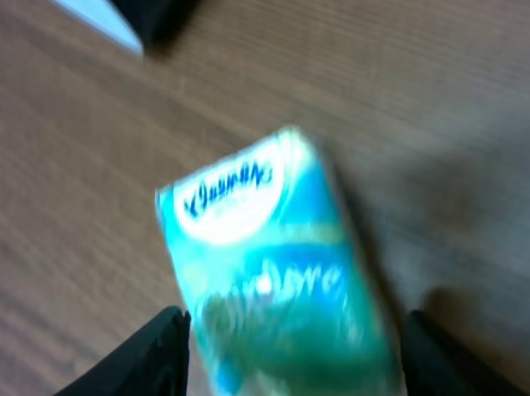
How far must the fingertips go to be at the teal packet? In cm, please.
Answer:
around 0.7 cm
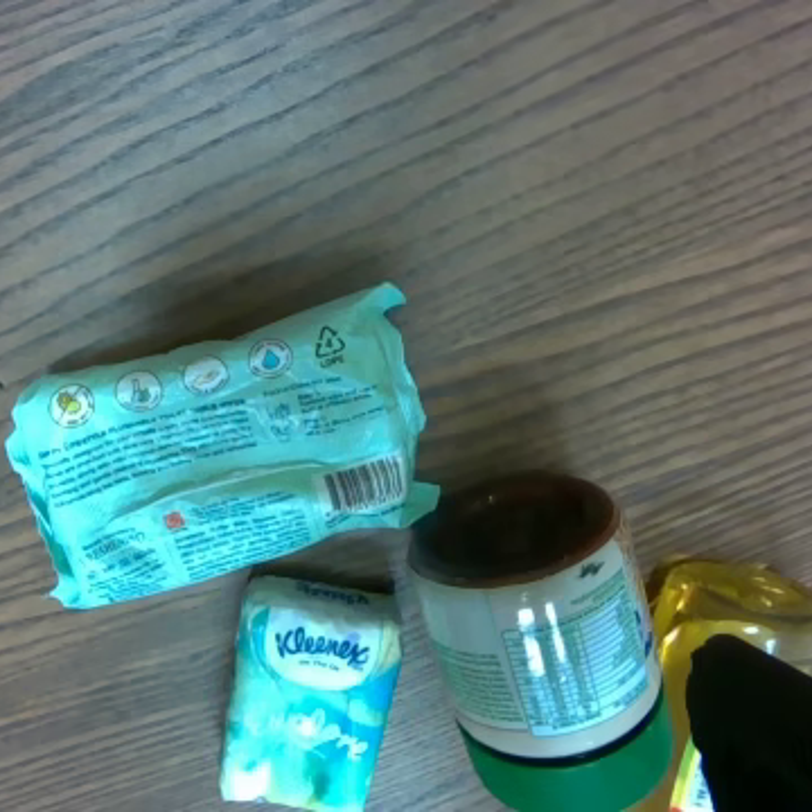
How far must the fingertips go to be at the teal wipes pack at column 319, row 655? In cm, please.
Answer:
around 14.4 cm
